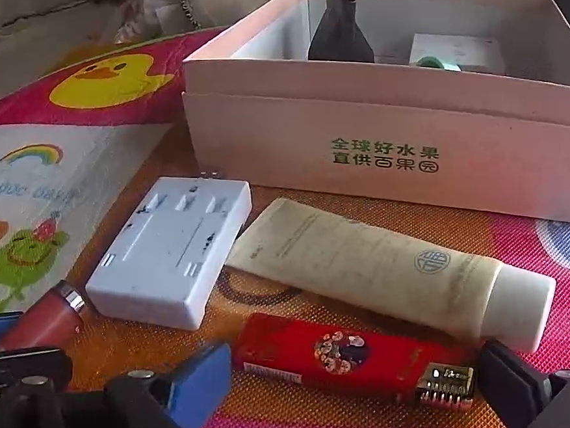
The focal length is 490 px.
Point to the red lighter, then give the depth in cm. Answer skip if you can't see it.
column 346, row 358, 15.4 cm
At which pixel can you see an open pink box, and how far away, in cm? Answer skip if you can't see it.
column 398, row 159, 21.5 cm
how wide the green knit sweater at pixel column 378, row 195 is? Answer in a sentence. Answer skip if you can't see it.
skip
Would the cream tube at pixel column 392, row 273 go between two walls 2 cm apart? (Y/N)
Answer skip if you can't see it.
N
